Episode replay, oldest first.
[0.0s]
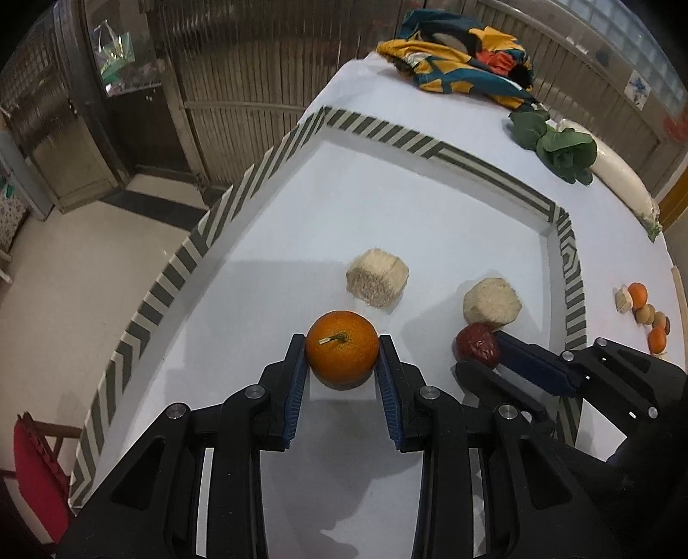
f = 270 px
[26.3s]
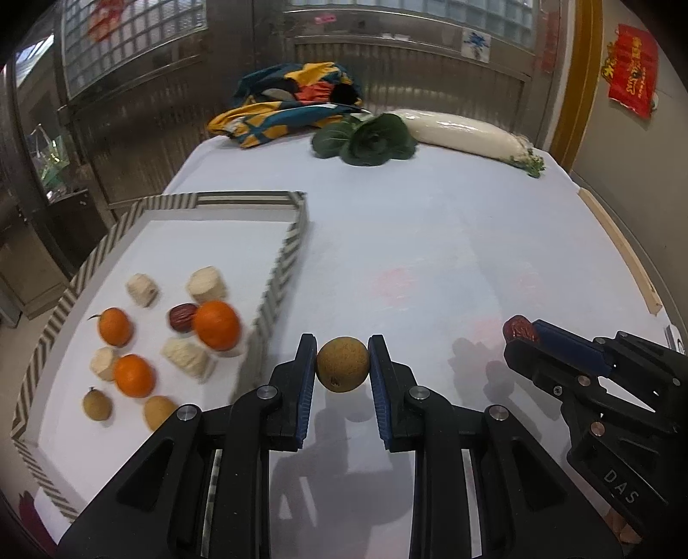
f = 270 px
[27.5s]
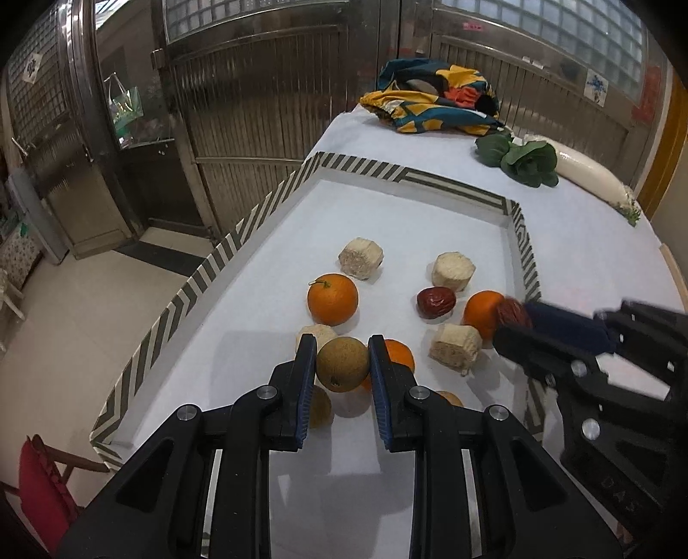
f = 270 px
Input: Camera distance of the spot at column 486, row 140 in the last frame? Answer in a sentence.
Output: Seen from the camera, the spot at column 486, row 140 in the last frame lies at a depth of 33.6 centimeters.
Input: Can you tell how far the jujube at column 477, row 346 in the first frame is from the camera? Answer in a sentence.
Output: From the lens, the jujube at column 477, row 346 in the first frame is about 11.8 centimeters away.
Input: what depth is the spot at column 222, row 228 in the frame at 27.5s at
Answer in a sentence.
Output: The spot at column 222, row 228 in the frame at 27.5s appears at a camera distance of 115.1 centimeters.
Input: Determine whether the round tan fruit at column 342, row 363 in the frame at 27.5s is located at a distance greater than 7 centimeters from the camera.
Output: yes
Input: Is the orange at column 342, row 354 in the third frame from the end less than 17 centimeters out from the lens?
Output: yes
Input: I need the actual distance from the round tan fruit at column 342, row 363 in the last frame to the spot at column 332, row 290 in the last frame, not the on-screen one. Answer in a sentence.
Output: The distance of the round tan fruit at column 342, row 363 in the last frame from the spot at column 332, row 290 in the last frame is about 5.8 centimeters.
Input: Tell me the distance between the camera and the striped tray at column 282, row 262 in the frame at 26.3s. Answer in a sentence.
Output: In camera coordinates, the striped tray at column 282, row 262 in the frame at 26.3s has a depth of 18.6 centimeters.
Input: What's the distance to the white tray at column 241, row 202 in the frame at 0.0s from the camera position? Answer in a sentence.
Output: The photo places the white tray at column 241, row 202 in the frame at 0.0s at a depth of 14.2 centimeters.
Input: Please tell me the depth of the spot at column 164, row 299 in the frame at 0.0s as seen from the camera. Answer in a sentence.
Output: The spot at column 164, row 299 in the frame at 0.0s appears at a camera distance of 10.9 centimeters.
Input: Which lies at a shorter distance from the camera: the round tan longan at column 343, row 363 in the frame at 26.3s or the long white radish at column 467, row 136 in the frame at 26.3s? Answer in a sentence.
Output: Comparing the round tan longan at column 343, row 363 in the frame at 26.3s and the long white radish at column 467, row 136 in the frame at 26.3s, the smaller distance from the camera belongs to the round tan longan.
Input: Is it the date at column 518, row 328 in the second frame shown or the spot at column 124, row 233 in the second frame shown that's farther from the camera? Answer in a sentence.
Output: Comparing the date at column 518, row 328 in the second frame shown with the spot at column 124, row 233 in the second frame shown, the object at greater depth is the spot at column 124, row 233 in the second frame shown.
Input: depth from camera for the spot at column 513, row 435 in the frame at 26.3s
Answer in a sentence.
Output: Relative to the camera, the spot at column 513, row 435 in the frame at 26.3s sits at a depth of 5.4 centimeters.
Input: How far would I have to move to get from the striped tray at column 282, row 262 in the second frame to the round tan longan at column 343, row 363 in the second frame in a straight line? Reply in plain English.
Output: Straight-line distance, the striped tray at column 282, row 262 in the second frame to the round tan longan at column 343, row 363 in the second frame: 10.3 centimeters.
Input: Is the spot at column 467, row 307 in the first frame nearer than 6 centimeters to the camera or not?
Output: no
